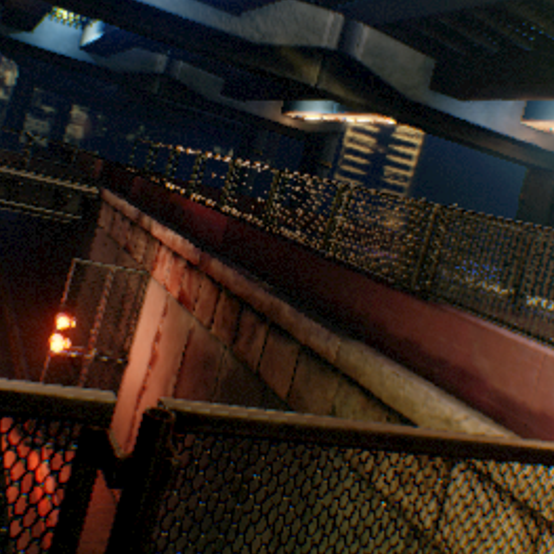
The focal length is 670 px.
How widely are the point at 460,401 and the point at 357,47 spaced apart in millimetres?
21283

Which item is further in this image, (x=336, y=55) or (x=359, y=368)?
(x=336, y=55)

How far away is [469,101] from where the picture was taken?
29.1m

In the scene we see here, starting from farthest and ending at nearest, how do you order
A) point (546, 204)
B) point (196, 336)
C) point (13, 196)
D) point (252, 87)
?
point (252, 87), point (546, 204), point (13, 196), point (196, 336)

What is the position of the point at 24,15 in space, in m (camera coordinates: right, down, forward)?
(-15.05, -15.57, 37.63)

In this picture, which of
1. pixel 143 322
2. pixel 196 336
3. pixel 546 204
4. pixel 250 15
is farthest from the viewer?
pixel 546 204

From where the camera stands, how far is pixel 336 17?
25520 millimetres

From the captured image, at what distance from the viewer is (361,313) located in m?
9.84

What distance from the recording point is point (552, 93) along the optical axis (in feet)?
77.7

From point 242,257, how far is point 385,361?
5.65 metres

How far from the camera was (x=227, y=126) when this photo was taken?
68.8m

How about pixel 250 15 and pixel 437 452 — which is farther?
pixel 250 15

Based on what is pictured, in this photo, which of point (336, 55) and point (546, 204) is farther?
point (546, 204)

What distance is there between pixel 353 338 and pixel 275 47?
1828cm

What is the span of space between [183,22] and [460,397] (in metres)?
19.9

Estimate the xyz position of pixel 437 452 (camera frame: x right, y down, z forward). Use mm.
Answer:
(573, 608, 2552)

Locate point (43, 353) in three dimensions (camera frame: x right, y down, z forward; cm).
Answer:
(-855, 262, 2487)

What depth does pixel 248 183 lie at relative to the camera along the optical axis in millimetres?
70580

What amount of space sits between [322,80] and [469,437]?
26.4 metres

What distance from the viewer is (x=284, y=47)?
25.0 m

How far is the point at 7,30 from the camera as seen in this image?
43.5m

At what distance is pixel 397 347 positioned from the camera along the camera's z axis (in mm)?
9035

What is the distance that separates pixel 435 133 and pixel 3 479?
2327cm
